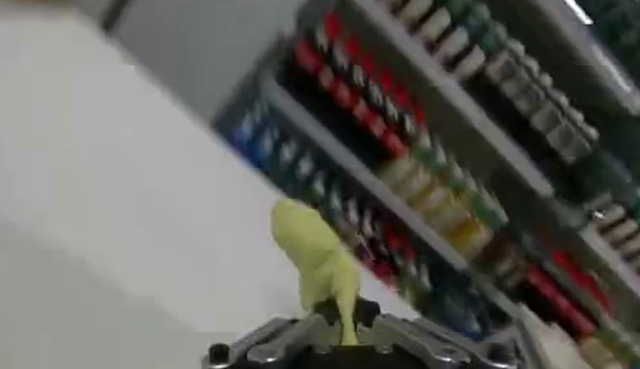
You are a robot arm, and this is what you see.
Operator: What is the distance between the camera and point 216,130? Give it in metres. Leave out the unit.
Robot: 1.26
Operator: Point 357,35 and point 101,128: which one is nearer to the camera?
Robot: point 101,128
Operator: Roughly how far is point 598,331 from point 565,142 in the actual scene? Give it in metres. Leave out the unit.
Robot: 0.73
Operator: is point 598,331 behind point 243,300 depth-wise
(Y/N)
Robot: Y
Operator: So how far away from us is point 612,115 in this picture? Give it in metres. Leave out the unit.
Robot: 1.36
